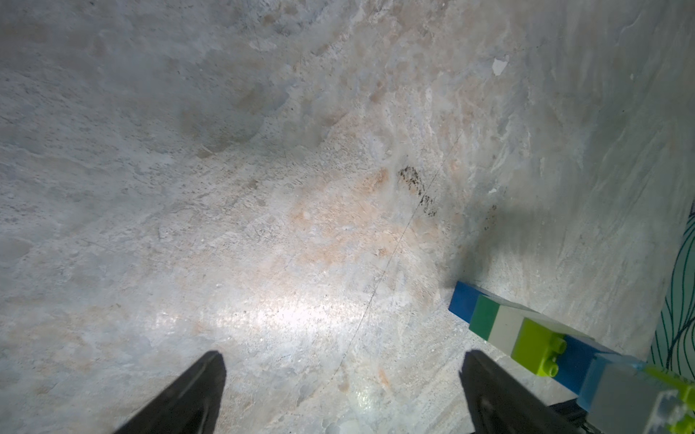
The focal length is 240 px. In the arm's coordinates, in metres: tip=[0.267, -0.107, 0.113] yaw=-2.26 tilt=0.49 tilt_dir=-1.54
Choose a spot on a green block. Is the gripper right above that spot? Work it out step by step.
Green block: pixel (541, 344)
Where the gripper would land: (293, 269)
Error right in the image ≈ 0.155 m
Error up in the image ≈ -0.043 m
Image right, in the arm's axes = (cos(yaw), sin(yaw)) = (cos(-2.26), sin(-2.26)) = (-0.636, -0.772)
Image up, in the arm's axes = (-sin(yaw), cos(yaw)) = (0.772, -0.636)
Move = error right × image right + error up × image up = 0.155 × (-0.636, -0.772) + (-0.043) × (0.772, -0.636) = (-0.132, -0.092) m
Goal = tip + move = (0.267, -0.107) + (-0.132, -0.092) = (0.135, -0.199) m
Distance to move = √((-0.132)² + (-0.092)²) = 0.161 m
Lined up (within 0.02 m)? 0.161 ≥ 0.02, so no
